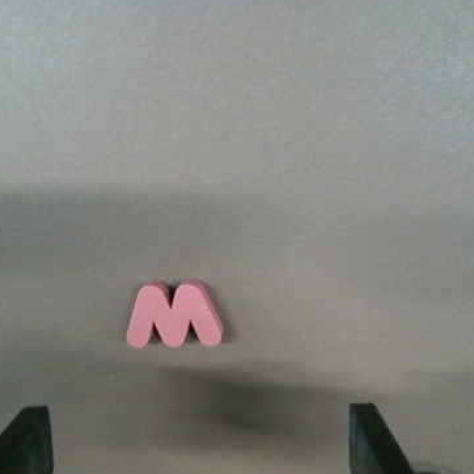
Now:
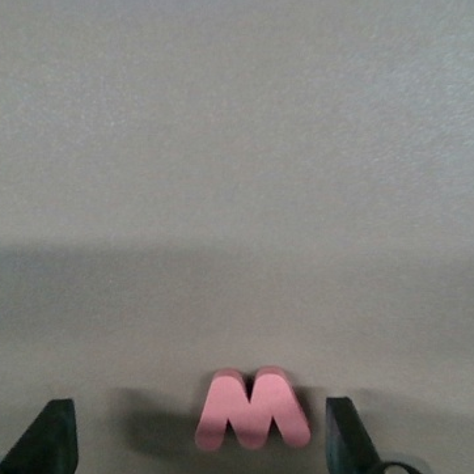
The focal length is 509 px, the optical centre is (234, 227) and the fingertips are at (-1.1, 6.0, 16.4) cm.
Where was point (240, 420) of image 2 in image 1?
[163, 323]
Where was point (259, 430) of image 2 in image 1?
[179, 331]
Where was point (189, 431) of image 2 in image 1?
[123, 332]
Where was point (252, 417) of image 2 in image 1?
[173, 320]
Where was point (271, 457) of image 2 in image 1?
[193, 355]
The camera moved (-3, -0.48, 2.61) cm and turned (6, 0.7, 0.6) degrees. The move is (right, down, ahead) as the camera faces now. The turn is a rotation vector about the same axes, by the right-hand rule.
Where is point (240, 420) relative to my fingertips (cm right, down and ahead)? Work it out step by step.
Same point in image 1: (163, 323)
Lens distortion: small
With the camera's turn undone = (163, 323) rotated by (-6, -0.7, -0.6) degrees = (156, 381)
Shift in x = 156 - 240 = -84 px
Pixels from centre = 156 - 234 = -78 px
Depth = (focal length * move right - pixels from centre * move ahead) / shift = (509 * (-3) - (-78) * 2.61) / (-84) = (-1527 - (-203.58)) / (-84) = -1323.42 / (-84) = 15.8 cm
Right of the camera = (x - centre x) * depth / focal length = (240 - 234) * 15.8 / 509 = 0.2 cm
Down from the camera = (y - centre y) * depth / focal length = (420 - 227) * 15.8 / 509 = 6.0 cm
Offset = (right, down, depth) - fingertips = (0.2, 6.0, 15.8) - (-1.1, 6.0, 16.4) = (1.3, 0.0, -0.6) cm
Between the fingers? yes
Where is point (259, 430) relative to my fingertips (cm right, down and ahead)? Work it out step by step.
Same point in image 1: (179, 331)
Lens distortion: small
With the camera's turn undone = (179, 331) rotated by (-6, -0.7, -0.6) degrees = (172, 389)
Shift in x = 172 - 259 = -87 px
Pixels from centre = 172 - 234 = -62 px
Depth = (focal length * move right - pixels from centre * move ahead) / shift = (509 * (-3) - (-62) * 2.61) / (-87) = (-1527 - (-161.82)) / (-87) = -1365.18 / (-87) = 15.7 cm
Right of the camera = (x - centre x) * depth / focal length = (259 - 234) * 15.7 / 509 = 0.8 cm
Down from the camera = (y - centre y) * depth / focal length = (430 - 227) * 15.7 / 509 = 6.3 cm
Offset = (right, down, depth) - fingertips = (0.8, 6.3, 15.7) - (-1.1, 6.0, 16.4) = (1.9, 0.3, -0.7) cm
Between the fingers? yes
